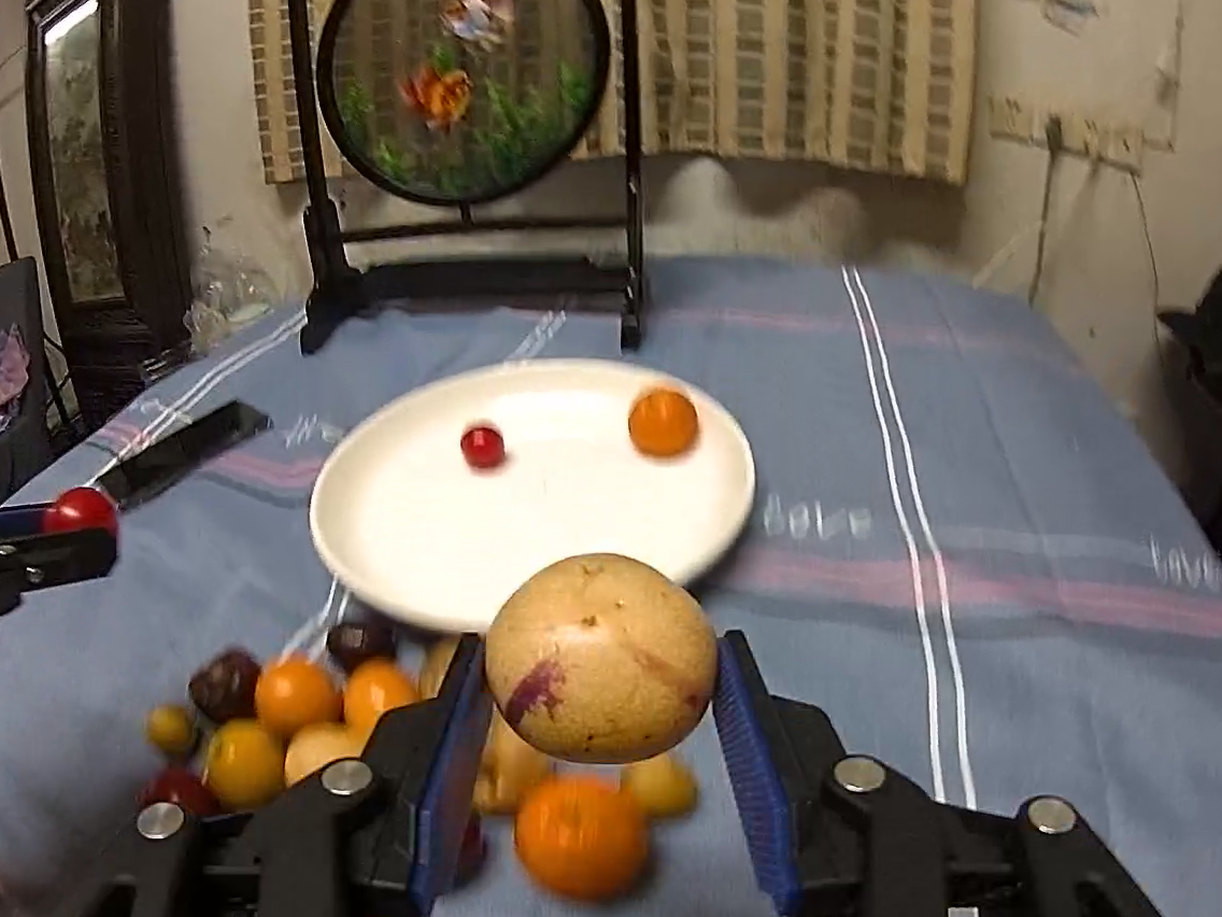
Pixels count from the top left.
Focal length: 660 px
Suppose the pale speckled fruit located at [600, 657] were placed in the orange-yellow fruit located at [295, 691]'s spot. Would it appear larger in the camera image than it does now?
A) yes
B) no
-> B)
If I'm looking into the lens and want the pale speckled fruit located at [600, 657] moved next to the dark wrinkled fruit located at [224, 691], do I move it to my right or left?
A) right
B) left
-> A)
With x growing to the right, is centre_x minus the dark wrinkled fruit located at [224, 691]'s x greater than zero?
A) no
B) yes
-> B)
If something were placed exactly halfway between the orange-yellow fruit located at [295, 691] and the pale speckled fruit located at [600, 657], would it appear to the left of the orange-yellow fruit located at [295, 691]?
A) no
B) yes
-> A)
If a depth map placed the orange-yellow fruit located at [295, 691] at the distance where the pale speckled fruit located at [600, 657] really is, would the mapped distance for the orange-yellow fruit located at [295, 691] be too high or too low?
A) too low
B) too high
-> A)
